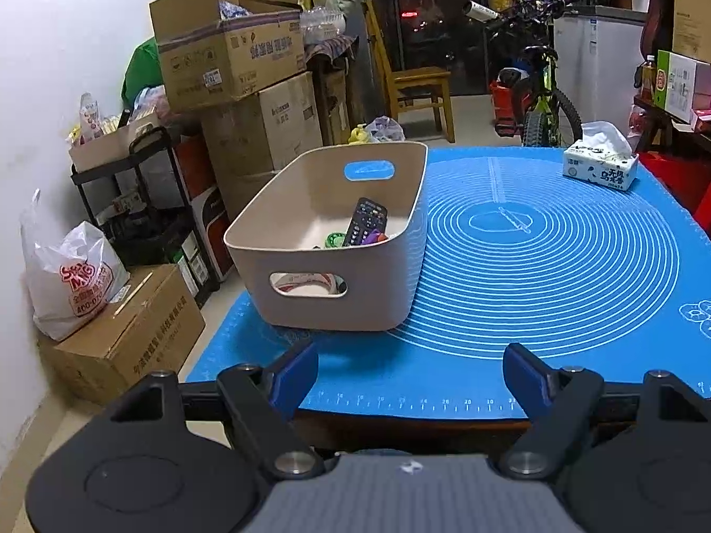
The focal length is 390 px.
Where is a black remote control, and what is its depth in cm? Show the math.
Location: (369, 217)
Edges: (351, 221), (384, 232)
Size in pixels = √((384 - 351)² + (232 - 221)²) = 35 px
True size ≈ 5.2 cm
Depth = focal length · true size / size in pixels = 390 · 5.2 / 35 = 57.9 cm
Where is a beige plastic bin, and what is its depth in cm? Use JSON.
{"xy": [307, 203], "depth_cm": 59.7}
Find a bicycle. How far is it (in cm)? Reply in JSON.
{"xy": [539, 124], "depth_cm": 93.9}
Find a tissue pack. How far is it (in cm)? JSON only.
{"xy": [601, 165], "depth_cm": 64.5}
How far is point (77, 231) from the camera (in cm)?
78.6
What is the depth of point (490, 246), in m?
0.534
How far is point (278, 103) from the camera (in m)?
1.115
